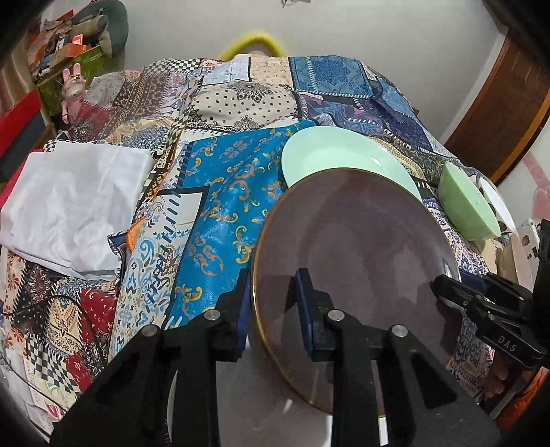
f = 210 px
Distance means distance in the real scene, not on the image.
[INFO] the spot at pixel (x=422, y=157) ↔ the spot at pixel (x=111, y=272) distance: 54.0 centimetres
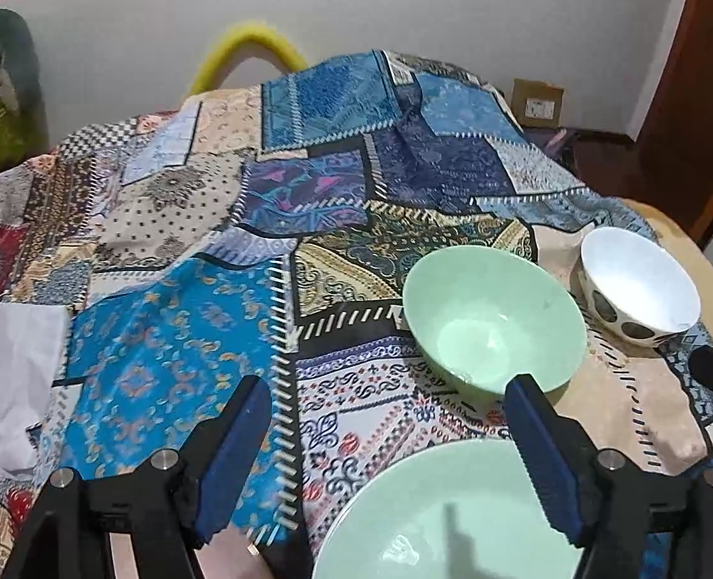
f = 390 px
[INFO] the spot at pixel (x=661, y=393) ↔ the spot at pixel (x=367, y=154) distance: 52.8 centimetres
